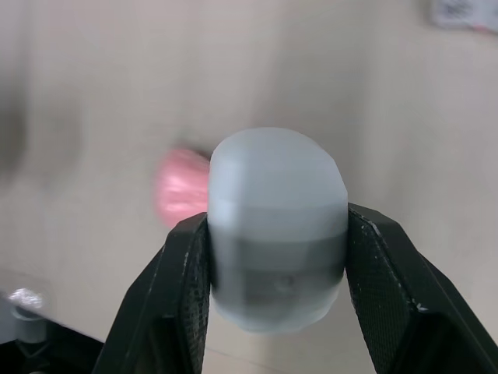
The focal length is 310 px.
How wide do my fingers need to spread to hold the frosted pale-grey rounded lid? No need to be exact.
0.04 meters
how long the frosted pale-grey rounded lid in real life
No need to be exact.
0.06 meters
